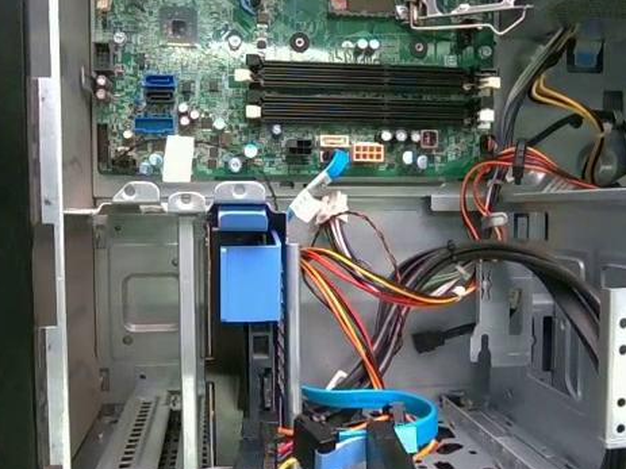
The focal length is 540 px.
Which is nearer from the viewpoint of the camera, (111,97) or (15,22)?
(15,22)

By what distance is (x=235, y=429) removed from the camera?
0.187 m

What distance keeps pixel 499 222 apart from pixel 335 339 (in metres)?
0.123

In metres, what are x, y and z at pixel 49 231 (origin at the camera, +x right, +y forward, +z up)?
(-0.081, 0.160, 0.001)

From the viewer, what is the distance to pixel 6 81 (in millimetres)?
149

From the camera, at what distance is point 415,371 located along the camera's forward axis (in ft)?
1.174

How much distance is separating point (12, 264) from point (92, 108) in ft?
0.573

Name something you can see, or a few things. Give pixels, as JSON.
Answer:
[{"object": "blue data cable", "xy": [386, 398]}]

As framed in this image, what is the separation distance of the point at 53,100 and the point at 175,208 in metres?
0.049

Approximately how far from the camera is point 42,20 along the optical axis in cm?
15.5

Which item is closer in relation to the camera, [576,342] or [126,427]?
[126,427]

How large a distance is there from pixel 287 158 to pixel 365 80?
0.066 metres

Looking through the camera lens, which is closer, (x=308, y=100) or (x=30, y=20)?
(x=30, y=20)

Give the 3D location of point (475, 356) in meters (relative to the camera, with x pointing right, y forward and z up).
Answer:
(0.090, 0.303, -0.068)

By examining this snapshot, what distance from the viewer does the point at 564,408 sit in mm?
279

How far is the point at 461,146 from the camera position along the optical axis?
0.340 m

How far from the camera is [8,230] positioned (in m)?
0.151

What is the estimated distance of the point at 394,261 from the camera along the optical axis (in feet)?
1.123
